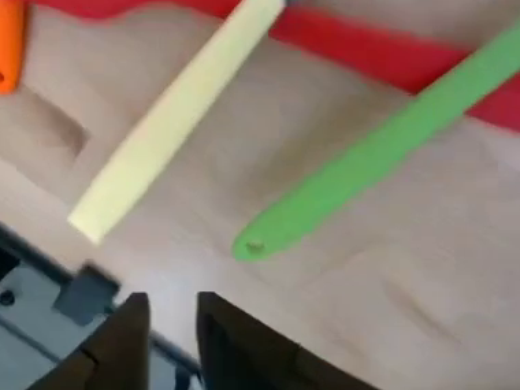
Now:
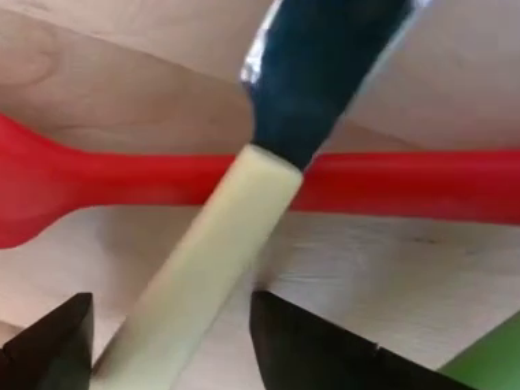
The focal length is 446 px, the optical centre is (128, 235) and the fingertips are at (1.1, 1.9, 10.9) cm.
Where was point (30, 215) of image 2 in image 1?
out of view
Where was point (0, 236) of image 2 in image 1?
[94, 7]
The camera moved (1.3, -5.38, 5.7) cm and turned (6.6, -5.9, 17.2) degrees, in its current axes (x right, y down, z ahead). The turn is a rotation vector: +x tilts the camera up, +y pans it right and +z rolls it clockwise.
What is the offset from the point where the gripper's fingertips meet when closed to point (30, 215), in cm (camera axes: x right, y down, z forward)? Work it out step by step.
Match in image 1: out of view, so can't triangulate
Depth ≈ 9.1 cm
Right of the camera = (x − centre x) × depth / focal length = (30 − 128) × 9.1 / 446 = -2.0 cm
Down from the camera = (y − centre y) × depth / focal length = (215 − 235) × 9.1 / 446 = -0.4 cm
From the fingertips = (right, down, depth) − fingertips = (-2.0, -0.4, 9.1) − (1.1, 1.9, 10.9) = (-3.1, -2.3, -1.8) cm
Between the fingers? no
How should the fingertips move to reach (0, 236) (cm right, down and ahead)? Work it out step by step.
Match in image 1: (94, 7)
Lens distortion: small
Without the rotation = (94, 7) rotated by (-6.6, 5.9, -17.2) degrees = (85, 82)
Disparity in y = 82 − 236 = -154 px
Pixels from centre = 82 − 235 = -153 px
Depth = (focal length × move down − pixels from centre × move ahead) / disparity = (446 × (-5.38) − (-153) × 5.7) / (-154) = (-2399.48 − (-872.1)) / (-154) = -1527.38 / (-154) = 9.9 cm
Right of the camera = (x − centre x) × depth / focal length = (0 − 128) × 9.9 / 446 = -2.8 cm
Down from the camera = (y − centre y) × depth / focal length = (236 − 235) × 9.9 / 446 = 0.0 cm
From the fingertips = (right, down, depth) − fingertips = (-2.8, 0.0, 9.9) − (1.1, 1.9, 10.9) = (-3.9, -1.9, -1.0) cm
Between the fingers? no
